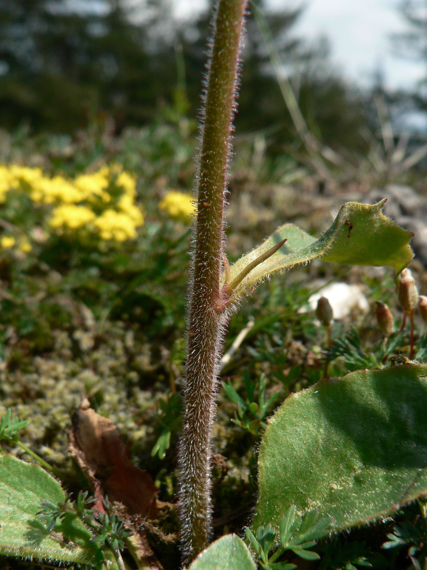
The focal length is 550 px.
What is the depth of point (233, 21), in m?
0.081
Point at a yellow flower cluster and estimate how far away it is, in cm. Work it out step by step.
Pixel: (179, 206)
Edge pixels: (164, 197), (194, 215)
Size in pixels = √((194 − 164)² + (215 − 197)²) = 35 px
Real size ≈ 1.2 cm
Depth = focal length × real size ÷ size in pixels = 550 × 1.2 ÷ 35 = 18.9 cm
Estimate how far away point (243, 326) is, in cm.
13.5
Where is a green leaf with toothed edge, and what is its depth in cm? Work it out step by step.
Pixel: (333, 246)
Edge pixels: (231, 267), (410, 232)
Size in pixels = √((410 − 231)² + (267 − 232)²) = 182 px
Real size ≈ 2.9 cm
Depth = focal length × real size ÷ size in pixels = 550 × 2.9 ÷ 182 = 8.8 cm
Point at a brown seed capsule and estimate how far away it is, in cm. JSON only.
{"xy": [407, 291], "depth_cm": 10.0}
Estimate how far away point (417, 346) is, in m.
0.103
